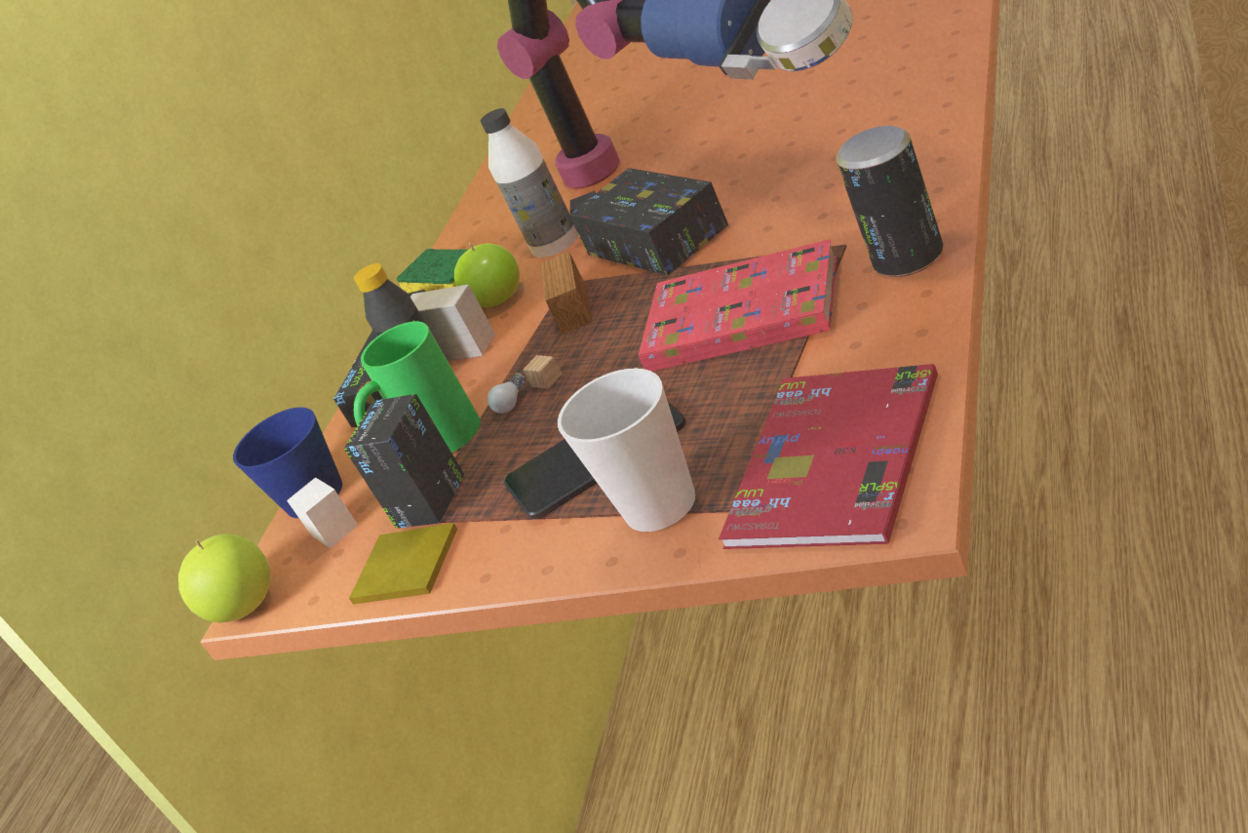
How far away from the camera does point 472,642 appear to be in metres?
1.994

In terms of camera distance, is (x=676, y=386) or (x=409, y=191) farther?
(x=409, y=191)

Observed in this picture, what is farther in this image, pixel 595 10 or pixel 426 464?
pixel 595 10

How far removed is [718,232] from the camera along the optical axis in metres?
1.453

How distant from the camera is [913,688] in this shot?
2134mm

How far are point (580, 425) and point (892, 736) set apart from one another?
1157 mm

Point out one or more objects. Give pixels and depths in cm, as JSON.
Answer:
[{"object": "tile", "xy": [404, 564], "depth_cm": 120.2}, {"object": "cup", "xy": [633, 454], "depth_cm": 105.7}]

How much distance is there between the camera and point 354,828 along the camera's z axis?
168.6 cm

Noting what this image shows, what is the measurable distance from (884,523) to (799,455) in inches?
4.72

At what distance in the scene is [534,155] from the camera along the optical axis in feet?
4.980

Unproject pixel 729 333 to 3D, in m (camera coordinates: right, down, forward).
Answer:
(0.095, -0.075, 1.258)

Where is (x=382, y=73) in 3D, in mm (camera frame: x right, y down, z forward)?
(-347, -493, 2019)

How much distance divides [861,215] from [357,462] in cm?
49.1

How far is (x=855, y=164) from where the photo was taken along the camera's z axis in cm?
120.2

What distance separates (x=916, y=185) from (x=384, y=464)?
1.706 feet

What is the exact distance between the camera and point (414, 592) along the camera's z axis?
3.843ft

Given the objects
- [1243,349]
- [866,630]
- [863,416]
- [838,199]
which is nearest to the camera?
[863,416]

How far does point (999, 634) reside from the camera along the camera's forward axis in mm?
2150
